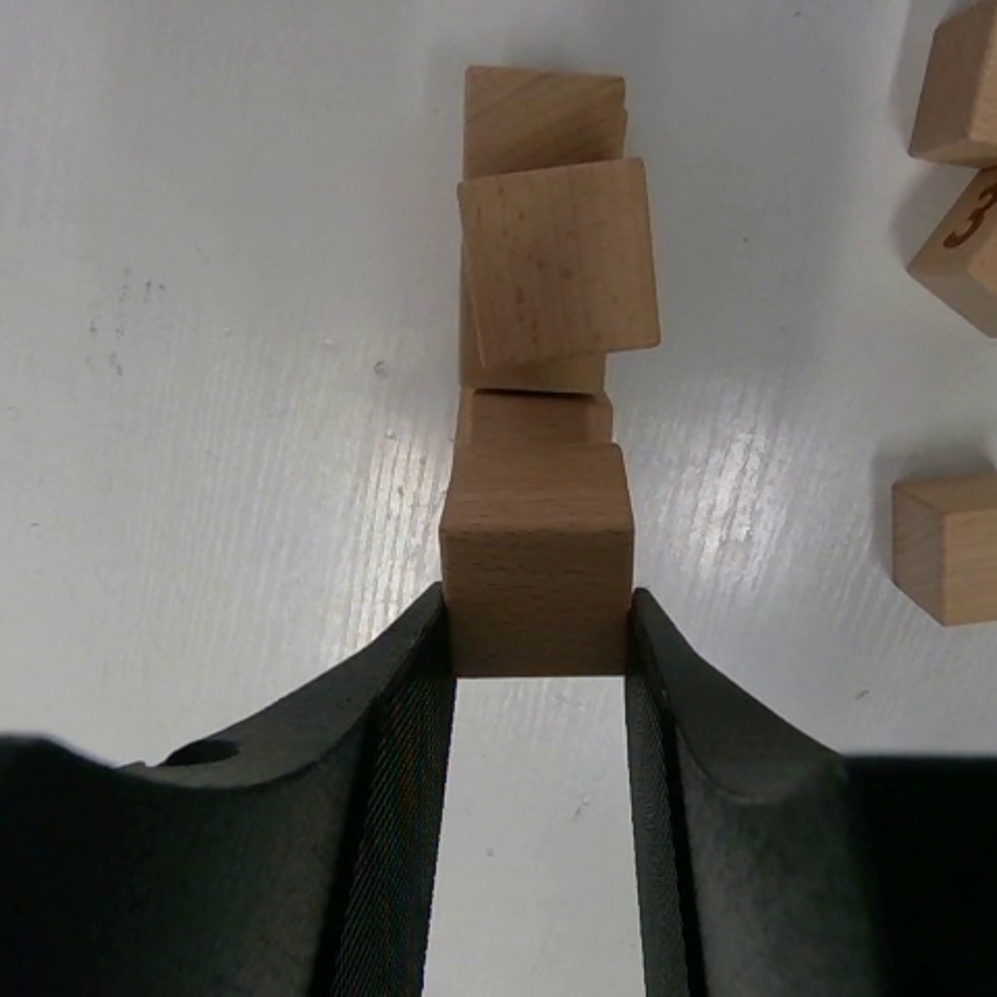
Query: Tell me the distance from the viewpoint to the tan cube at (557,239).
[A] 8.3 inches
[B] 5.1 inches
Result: B
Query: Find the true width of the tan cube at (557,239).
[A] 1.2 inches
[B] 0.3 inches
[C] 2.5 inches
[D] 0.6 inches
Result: A
